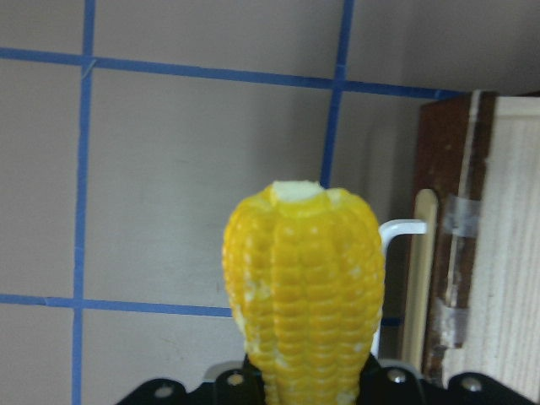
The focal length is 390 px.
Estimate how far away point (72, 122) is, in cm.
38.3
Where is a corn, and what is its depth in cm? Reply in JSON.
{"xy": [305, 261], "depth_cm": 10.1}
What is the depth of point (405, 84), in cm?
39.3
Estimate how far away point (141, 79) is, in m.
0.380
